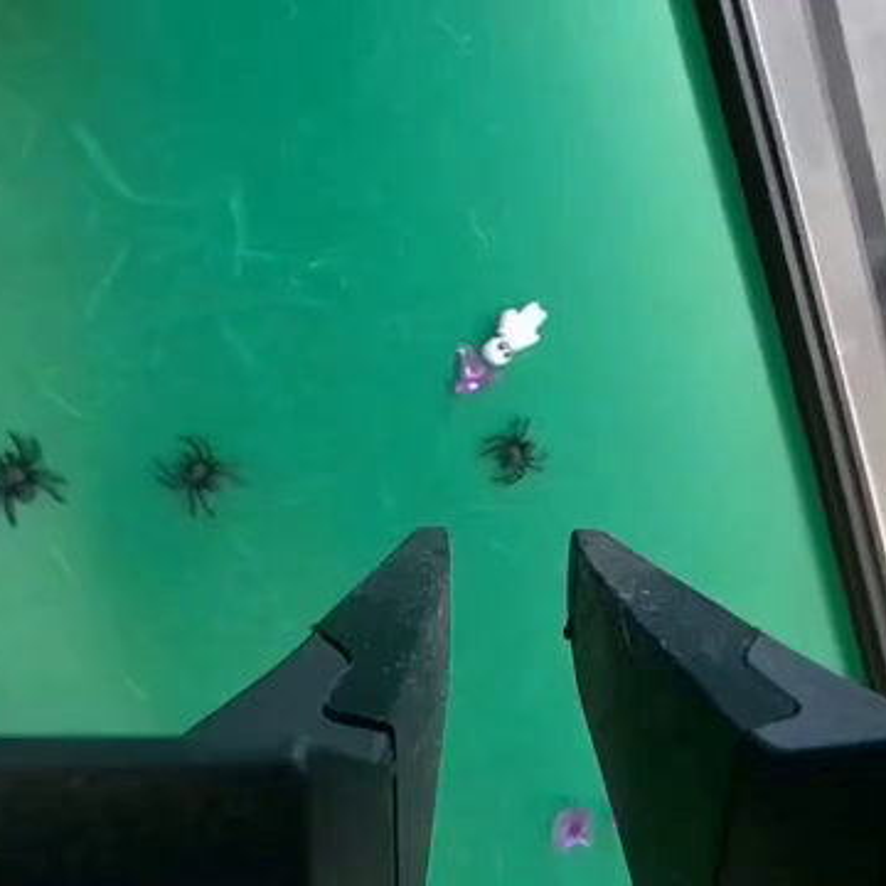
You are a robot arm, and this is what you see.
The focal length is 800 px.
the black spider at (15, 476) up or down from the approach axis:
down
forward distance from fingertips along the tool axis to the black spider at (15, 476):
18.5 centimetres
